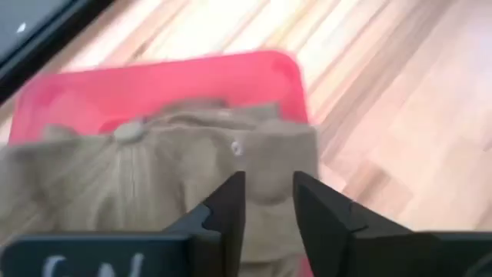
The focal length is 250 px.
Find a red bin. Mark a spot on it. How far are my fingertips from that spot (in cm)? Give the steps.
Where the fingertips would meet: pixel (271, 184), depth ≈ 11.0 cm
Red bin: pixel (161, 77), depth ≈ 23.9 cm
Ahead = object depth - fingertip depth = 23.9 - 11.0 = 12.9 cm
Right of the fingertips ≈ -9.4 cm
Down from the fingertips ≈ -8.0 cm
Straight-line distance = √(ahead² + right² + down²) = √(12.9² + (-9.4)² + (-8.0)²) = 17.9 cm
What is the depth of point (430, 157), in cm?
20.8
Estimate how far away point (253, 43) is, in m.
0.245
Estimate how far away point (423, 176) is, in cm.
20.4
